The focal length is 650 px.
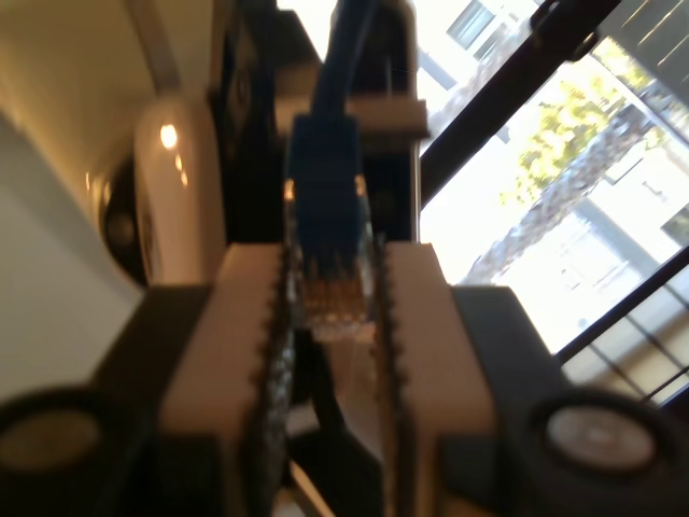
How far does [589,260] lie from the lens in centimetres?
261.8

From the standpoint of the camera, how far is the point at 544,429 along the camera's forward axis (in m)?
0.067

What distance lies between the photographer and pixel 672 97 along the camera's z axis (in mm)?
2324

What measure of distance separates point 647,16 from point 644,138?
42.3cm

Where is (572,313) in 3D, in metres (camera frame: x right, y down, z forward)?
(0.939, 0.209, 2.689)

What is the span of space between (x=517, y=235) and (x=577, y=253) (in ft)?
0.806

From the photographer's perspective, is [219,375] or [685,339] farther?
[685,339]

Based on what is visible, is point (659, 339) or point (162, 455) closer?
point (162, 455)

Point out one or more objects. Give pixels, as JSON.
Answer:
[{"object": "clear-tipped plug", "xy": [335, 296]}]

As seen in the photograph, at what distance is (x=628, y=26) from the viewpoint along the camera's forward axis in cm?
229.0

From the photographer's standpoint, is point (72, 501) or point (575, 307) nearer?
point (72, 501)

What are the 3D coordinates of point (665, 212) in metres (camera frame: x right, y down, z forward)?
(1.203, -0.186, 2.457)

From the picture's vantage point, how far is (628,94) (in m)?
2.379

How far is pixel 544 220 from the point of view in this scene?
2679mm

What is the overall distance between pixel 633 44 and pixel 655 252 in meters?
0.768

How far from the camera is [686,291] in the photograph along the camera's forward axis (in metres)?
2.084

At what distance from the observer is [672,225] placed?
2.456 meters

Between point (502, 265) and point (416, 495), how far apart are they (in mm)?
2806
